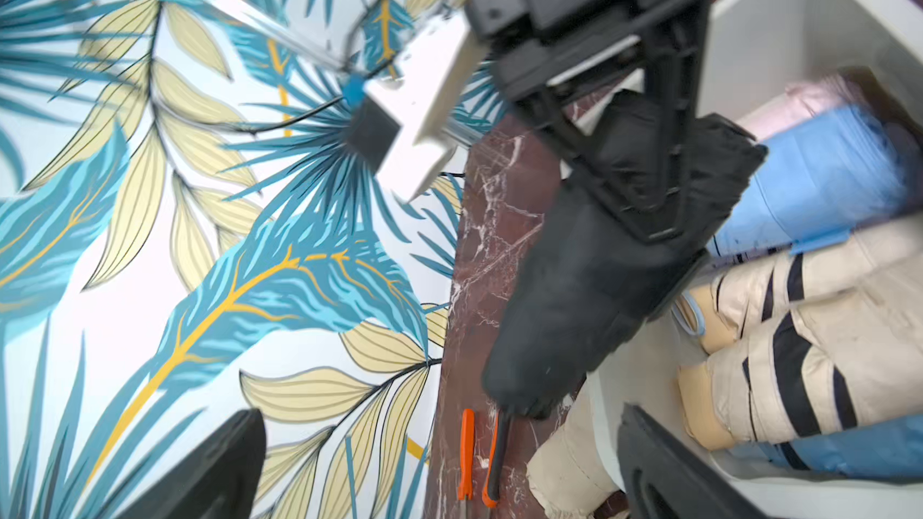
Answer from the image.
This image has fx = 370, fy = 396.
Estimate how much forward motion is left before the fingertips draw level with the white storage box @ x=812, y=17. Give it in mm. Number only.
226

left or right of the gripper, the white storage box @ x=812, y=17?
right

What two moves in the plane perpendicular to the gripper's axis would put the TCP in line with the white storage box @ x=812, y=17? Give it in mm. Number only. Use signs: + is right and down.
[265, -89]

